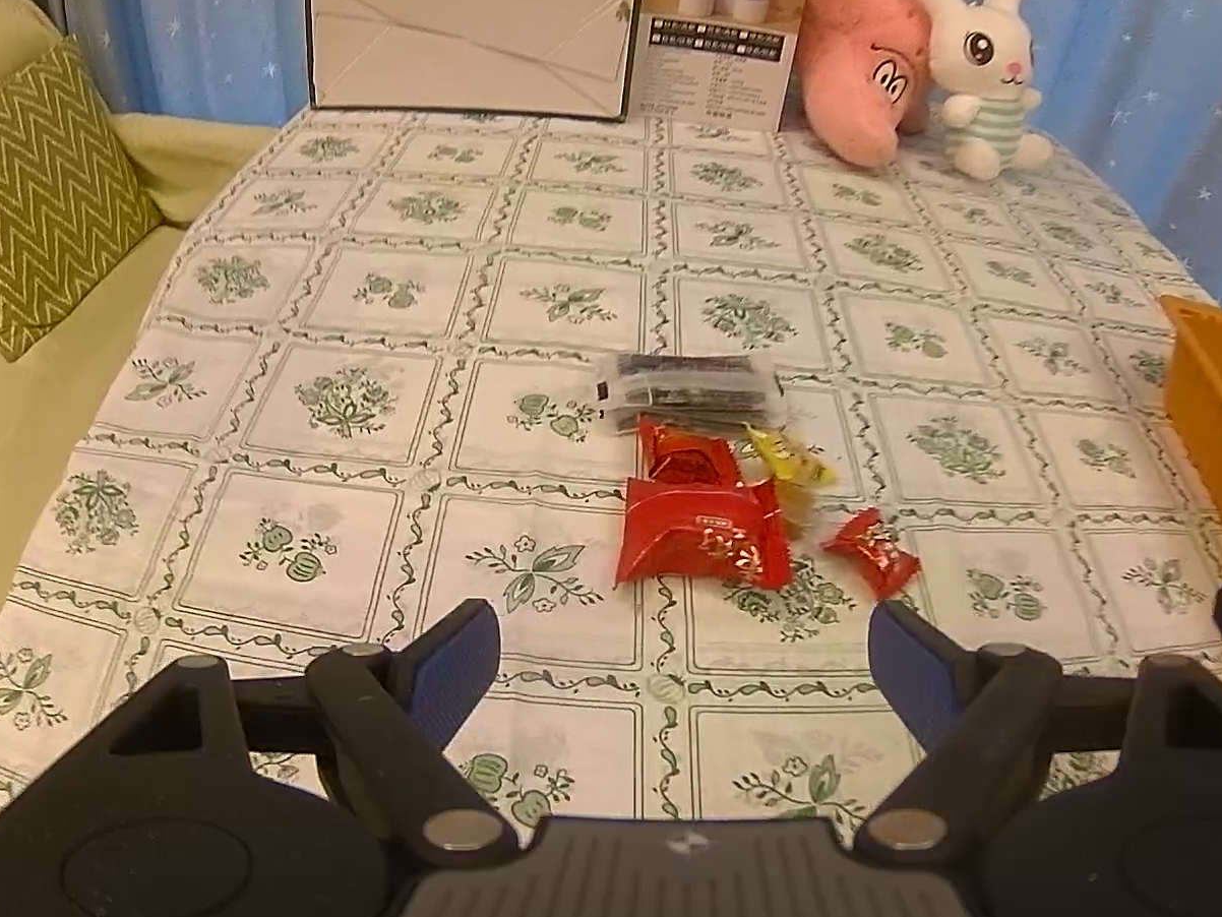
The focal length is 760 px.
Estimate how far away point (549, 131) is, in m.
0.561
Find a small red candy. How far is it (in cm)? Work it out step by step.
Position in the image: (870, 550)
Opposite edges: (843, 522), (908, 583)
Size in pixels = √((908 - 843)² + (583 - 522)²) = 89 px
Actual size ≈ 3.8 cm
Distance from the camera = focal length · actual size / size in pixels = 760 · 3.8 / 89 = 32.4 cm
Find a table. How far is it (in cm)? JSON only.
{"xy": [319, 314], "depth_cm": 37.4}
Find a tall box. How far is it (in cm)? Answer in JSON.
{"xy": [721, 19], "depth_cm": 55.3}
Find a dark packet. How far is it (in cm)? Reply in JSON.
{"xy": [685, 390], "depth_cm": 34.1}
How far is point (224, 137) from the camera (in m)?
0.906
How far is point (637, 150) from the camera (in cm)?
55.4
